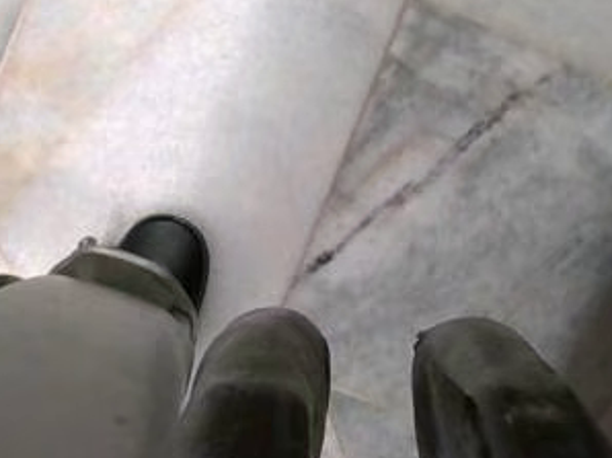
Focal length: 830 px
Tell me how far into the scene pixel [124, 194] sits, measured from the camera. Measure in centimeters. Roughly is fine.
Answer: Roughly 61 centimeters from the viewpoint.
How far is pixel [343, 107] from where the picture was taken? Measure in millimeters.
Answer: The depth is 621 millimeters.
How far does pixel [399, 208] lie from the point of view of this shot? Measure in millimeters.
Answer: 631 millimeters, roughly.
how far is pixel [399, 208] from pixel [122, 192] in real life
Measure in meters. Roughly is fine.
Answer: Looks like 0.21 meters.
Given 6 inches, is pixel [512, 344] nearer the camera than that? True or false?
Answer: true
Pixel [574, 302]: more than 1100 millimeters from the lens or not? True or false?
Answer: false
